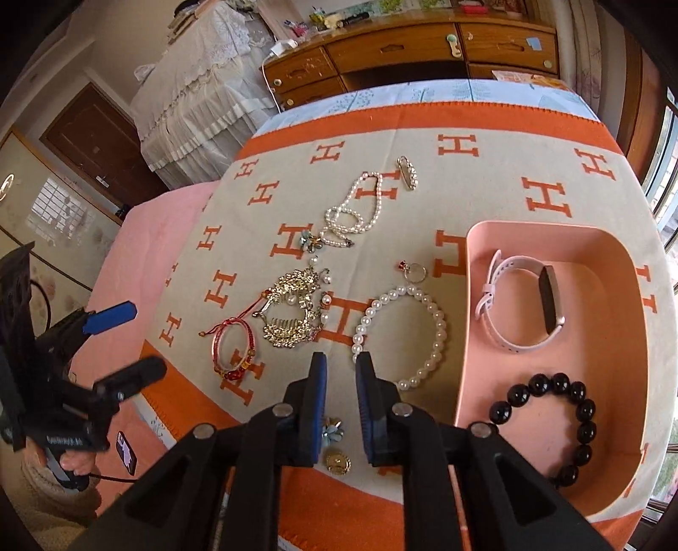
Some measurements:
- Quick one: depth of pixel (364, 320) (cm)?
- 19.6 centimetres.
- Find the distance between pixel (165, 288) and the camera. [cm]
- 36.5 centimetres.
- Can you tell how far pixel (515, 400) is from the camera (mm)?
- 120 millimetres.
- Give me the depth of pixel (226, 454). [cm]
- 6.3 centimetres.
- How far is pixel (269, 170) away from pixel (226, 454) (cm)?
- 39.3 centimetres.
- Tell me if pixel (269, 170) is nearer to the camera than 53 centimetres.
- Yes.
